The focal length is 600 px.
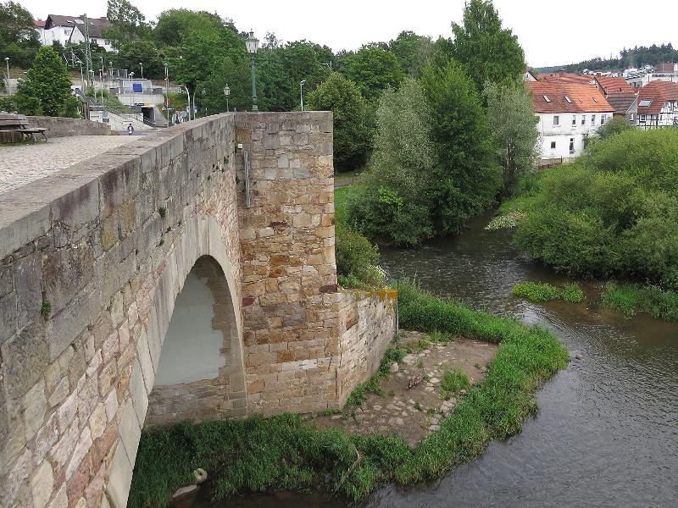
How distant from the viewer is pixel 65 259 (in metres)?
3.09

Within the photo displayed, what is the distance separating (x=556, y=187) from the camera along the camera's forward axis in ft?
82.2

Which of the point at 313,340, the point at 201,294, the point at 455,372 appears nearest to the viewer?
the point at 201,294

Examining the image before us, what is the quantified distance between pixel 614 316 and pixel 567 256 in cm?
390

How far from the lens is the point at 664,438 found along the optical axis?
11.9 m

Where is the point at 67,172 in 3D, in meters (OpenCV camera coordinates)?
(-1.66, -0.50, 3.70)

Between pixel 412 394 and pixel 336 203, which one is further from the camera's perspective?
pixel 336 203

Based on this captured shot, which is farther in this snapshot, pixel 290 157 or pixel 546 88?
pixel 546 88

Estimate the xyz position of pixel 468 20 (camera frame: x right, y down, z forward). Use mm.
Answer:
(8086, -14608, 37812)

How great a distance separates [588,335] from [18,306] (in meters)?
16.9

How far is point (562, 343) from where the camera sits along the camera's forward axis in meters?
16.3

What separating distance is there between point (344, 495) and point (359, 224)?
19.0 metres

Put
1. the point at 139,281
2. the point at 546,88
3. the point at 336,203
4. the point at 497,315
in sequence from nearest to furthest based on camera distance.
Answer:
the point at 139,281
the point at 497,315
the point at 336,203
the point at 546,88

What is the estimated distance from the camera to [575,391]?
13.8 metres

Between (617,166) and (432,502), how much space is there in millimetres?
19145

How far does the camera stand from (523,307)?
1938 cm

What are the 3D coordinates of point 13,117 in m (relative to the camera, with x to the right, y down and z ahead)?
(-5.65, -2.37, 10.48)

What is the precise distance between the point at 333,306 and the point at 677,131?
68.0 feet

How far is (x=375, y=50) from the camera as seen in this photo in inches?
1999

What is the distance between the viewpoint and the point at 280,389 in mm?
11367

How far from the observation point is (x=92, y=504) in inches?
136

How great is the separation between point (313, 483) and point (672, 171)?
1899cm

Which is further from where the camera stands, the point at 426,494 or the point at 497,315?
the point at 497,315
